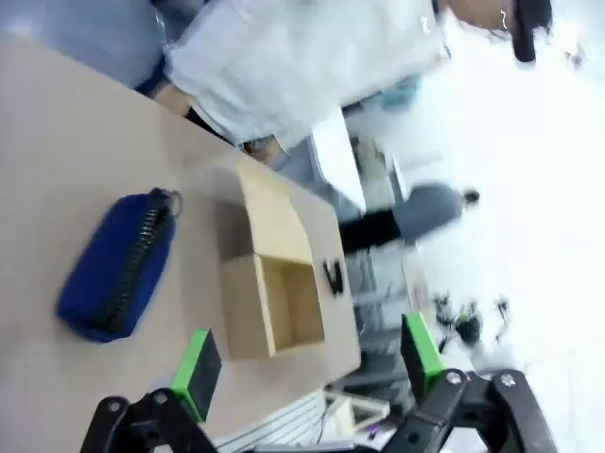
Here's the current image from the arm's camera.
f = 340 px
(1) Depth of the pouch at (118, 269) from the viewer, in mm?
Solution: Approx. 331 mm
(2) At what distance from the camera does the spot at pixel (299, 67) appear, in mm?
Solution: Approx. 667 mm
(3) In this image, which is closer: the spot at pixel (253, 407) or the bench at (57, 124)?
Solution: The bench at (57, 124)
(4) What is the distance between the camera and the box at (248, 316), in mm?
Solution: Approx. 580 mm
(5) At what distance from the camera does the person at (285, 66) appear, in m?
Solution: Approx. 0.659 m
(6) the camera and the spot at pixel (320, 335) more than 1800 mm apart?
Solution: Nope
